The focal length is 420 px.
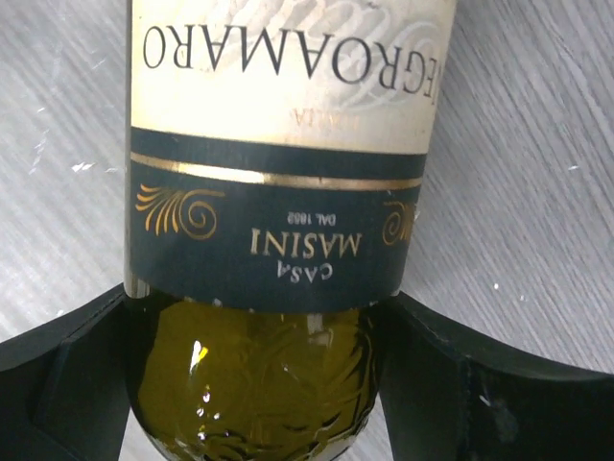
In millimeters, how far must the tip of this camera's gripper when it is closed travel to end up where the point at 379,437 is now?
111

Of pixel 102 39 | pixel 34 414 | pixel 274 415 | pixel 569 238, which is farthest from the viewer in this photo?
pixel 569 238

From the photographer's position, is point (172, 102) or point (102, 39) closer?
point (172, 102)

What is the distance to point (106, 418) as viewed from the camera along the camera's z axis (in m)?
0.098

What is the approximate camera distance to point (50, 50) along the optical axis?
0.143m

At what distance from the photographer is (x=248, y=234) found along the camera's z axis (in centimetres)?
7.7

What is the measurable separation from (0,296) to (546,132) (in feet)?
0.775

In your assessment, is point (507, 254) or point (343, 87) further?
point (507, 254)

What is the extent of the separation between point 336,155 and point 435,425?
59 mm

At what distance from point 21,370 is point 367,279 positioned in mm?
66

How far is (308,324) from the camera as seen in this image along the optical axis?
0.286 ft

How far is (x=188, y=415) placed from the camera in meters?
0.086

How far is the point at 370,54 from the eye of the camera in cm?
7.3

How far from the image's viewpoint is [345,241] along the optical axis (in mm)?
83

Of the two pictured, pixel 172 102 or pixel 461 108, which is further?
pixel 461 108

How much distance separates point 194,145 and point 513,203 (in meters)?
0.131

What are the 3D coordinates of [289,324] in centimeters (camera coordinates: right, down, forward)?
(-0.4, 1.9, 8.6)

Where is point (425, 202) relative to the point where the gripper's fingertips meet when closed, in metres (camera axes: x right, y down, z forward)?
(0.063, -0.031, 0.014)

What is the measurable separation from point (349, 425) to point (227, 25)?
0.088 meters

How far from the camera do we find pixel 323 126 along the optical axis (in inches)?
2.92

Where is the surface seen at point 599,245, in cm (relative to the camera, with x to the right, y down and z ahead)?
(11.0, 0.6, 16.8)

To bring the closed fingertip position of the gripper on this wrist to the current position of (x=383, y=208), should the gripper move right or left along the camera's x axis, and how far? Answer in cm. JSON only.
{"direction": "right", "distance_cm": 3.4}

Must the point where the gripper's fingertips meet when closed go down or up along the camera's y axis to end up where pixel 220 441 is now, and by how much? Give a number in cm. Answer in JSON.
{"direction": "down", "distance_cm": 2.5}

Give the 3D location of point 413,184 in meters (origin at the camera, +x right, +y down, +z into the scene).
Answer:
(0.022, -0.010, 0.092)

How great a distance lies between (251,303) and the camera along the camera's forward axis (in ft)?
0.265

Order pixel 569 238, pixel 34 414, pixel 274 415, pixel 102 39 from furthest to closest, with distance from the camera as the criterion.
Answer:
pixel 569 238 > pixel 102 39 > pixel 274 415 > pixel 34 414

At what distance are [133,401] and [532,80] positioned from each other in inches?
6.23
